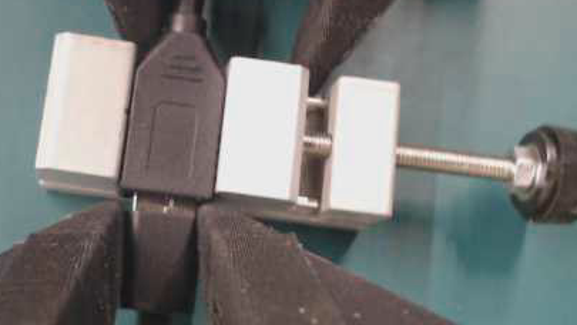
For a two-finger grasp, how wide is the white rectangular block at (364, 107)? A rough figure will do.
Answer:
Around 0.01 m, I'd say.
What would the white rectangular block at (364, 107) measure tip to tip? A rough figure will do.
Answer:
Somewhere around 0.03 m.
